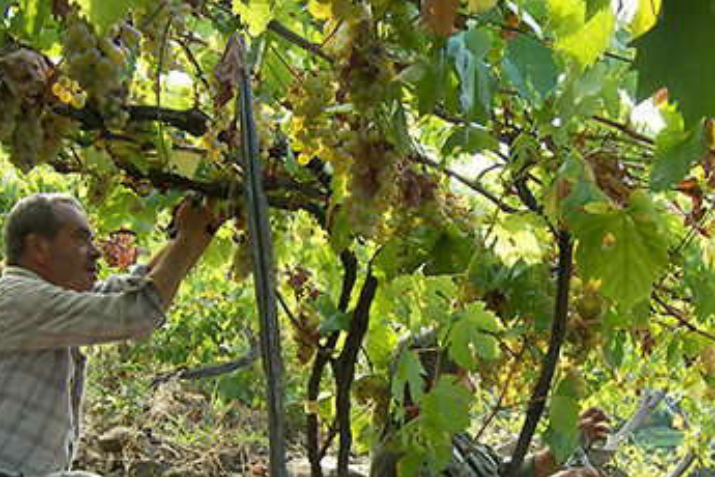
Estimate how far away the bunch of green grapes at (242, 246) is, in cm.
284.8
